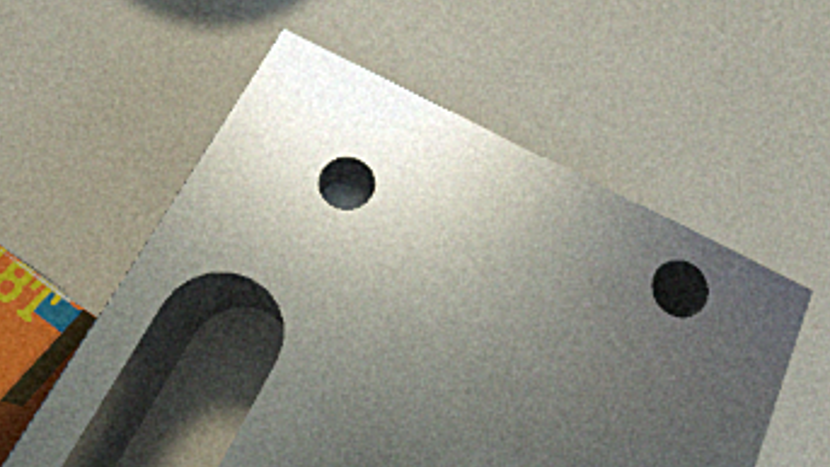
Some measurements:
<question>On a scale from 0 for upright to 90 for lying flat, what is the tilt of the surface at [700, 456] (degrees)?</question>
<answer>90</answer>
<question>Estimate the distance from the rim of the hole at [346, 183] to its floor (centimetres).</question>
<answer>1.7</answer>
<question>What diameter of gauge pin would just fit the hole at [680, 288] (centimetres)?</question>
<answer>1.6</answer>
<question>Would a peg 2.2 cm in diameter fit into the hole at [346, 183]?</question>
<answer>no</answer>
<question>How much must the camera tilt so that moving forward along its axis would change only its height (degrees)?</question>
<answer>17</answer>
